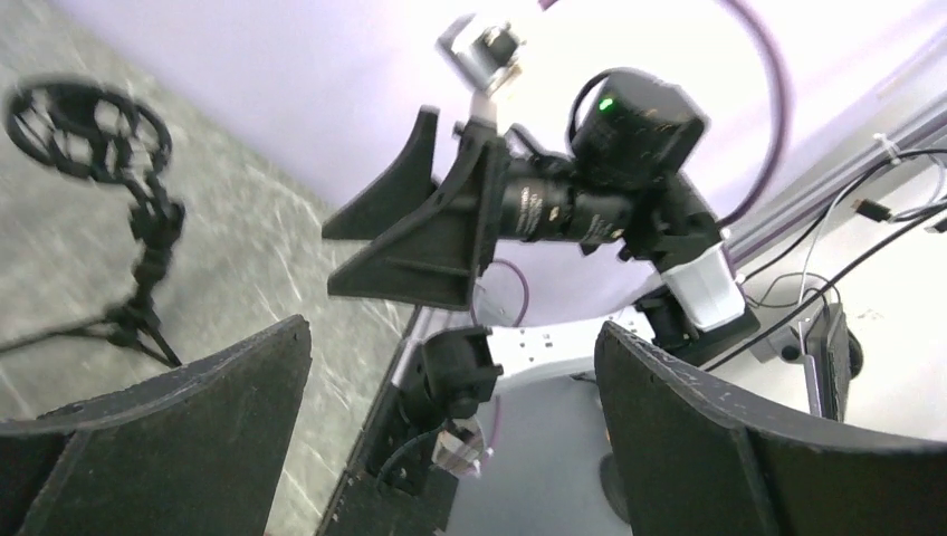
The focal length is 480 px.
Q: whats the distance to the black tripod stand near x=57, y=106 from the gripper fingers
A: Estimated at 0.344m.
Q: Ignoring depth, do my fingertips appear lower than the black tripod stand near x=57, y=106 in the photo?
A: Yes.
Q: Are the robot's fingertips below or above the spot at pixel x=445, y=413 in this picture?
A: In the picture, the robot's fingertips are above the spot at pixel x=445, y=413.
